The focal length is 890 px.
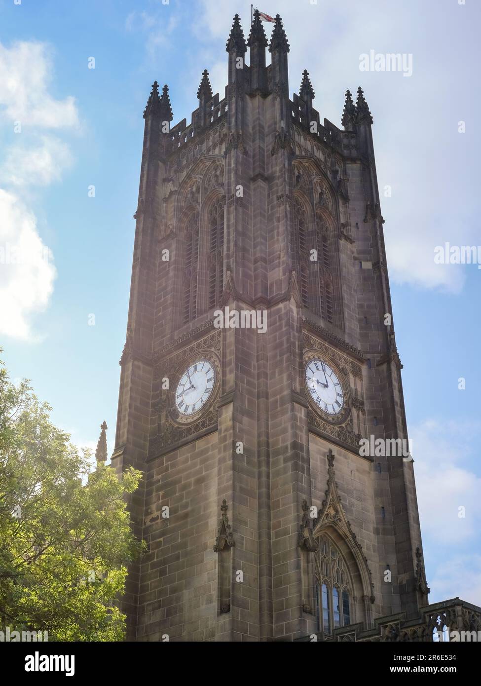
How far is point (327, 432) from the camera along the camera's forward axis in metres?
36.8

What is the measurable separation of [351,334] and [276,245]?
6.19 metres

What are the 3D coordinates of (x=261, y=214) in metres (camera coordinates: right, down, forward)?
(0.95, -5.78, 40.06)

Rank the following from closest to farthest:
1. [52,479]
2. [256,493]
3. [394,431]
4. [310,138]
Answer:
[52,479], [256,493], [394,431], [310,138]

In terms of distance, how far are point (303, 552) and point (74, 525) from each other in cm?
898

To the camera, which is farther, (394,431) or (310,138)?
(310,138)

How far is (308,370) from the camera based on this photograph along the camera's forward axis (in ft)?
123

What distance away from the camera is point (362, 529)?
36.0 meters

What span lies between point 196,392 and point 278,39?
19.4 m

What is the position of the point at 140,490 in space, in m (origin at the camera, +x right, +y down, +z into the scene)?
(-4.21, 6.22, 37.62)

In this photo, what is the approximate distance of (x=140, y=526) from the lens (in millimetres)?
36719

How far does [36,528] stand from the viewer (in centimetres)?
2475

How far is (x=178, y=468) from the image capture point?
3656 centimetres

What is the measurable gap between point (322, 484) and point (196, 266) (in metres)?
13.8

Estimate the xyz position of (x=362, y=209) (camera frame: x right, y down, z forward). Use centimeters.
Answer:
(651, -708, 4741)

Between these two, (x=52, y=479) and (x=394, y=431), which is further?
(x=394, y=431)

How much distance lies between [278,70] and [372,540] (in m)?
23.2

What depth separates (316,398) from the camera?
37406 mm

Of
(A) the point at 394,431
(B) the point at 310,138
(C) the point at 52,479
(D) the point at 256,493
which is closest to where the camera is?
(C) the point at 52,479

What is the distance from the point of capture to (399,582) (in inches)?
1396

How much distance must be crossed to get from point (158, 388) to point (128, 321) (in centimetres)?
418

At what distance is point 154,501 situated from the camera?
37000 mm

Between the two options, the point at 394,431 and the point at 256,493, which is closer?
the point at 256,493
